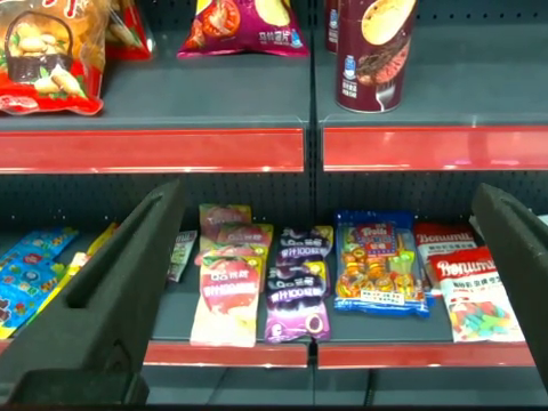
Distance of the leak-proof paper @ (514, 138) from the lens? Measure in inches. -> not found
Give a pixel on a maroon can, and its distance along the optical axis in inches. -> (372, 51), 12.2in
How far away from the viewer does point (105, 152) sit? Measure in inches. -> 14.4
